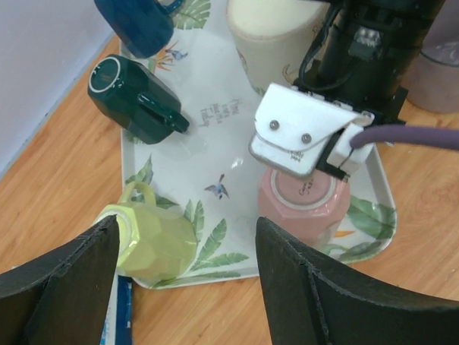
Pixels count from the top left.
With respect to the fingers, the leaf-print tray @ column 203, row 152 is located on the right.
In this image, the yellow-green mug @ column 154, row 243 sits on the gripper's left.
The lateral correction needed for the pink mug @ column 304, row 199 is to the right.
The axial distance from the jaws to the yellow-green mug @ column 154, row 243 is 0.078 m.
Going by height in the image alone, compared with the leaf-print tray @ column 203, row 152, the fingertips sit lower.
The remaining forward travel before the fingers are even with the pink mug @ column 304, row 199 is 0.071 m.
